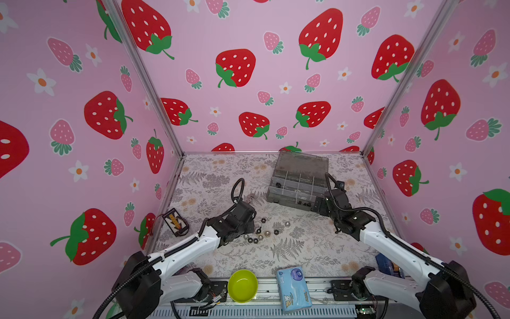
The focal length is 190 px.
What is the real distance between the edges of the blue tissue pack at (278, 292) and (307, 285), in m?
0.106
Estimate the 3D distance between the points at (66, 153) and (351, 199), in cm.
114.6
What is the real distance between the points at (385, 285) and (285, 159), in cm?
79.3
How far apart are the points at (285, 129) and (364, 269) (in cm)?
78.1
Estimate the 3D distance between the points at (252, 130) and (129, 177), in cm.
65.8
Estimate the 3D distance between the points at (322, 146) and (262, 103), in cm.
48.7
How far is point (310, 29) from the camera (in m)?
0.765
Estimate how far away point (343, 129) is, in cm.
114.8
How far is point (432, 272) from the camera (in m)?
0.422
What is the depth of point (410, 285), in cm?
51.4
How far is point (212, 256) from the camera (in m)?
0.846
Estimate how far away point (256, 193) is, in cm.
104.8
